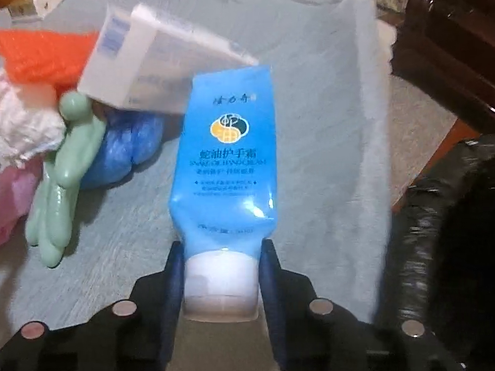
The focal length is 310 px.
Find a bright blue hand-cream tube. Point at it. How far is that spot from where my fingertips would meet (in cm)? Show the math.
Where the fingertips would meet: pixel (223, 255), depth: about 12.9 cm
Bright blue hand-cream tube: pixel (225, 180), depth: about 13.1 cm
Forward = object depth - fingertip depth = 13.1 - 12.9 = 0.2 cm
Right of the fingertips: about 0.1 cm
Down from the fingertips: about -3.2 cm
Total distance = sqrt(forward^2 + right^2 + down^2) = sqrt(0.2^2 + 0.1^2 + (-3.2)^2) = 3.2 cm
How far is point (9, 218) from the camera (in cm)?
18.5
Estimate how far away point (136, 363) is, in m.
0.063
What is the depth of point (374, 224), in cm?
16.2
